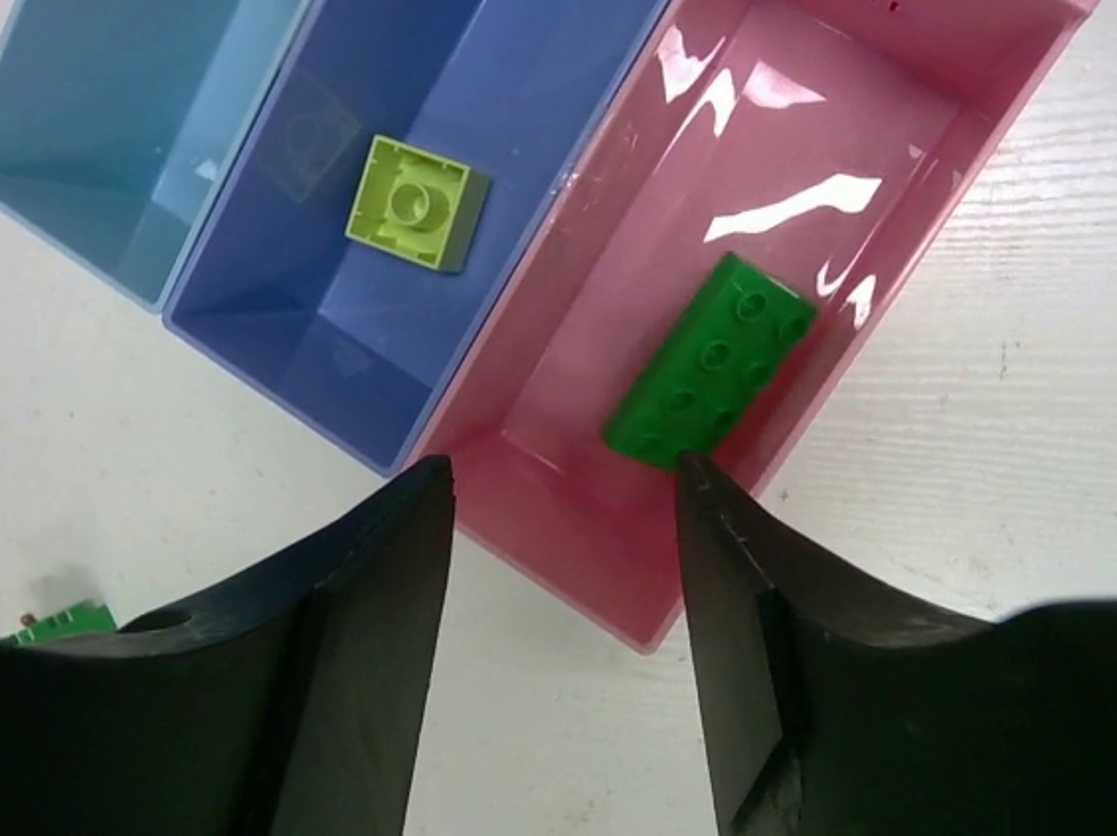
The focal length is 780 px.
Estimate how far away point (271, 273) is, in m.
0.23
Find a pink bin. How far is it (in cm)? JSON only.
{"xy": [853, 44], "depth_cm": 22.1}
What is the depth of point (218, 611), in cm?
7.6
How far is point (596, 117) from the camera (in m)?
0.17
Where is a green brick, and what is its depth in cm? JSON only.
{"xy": [742, 321], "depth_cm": 20.7}
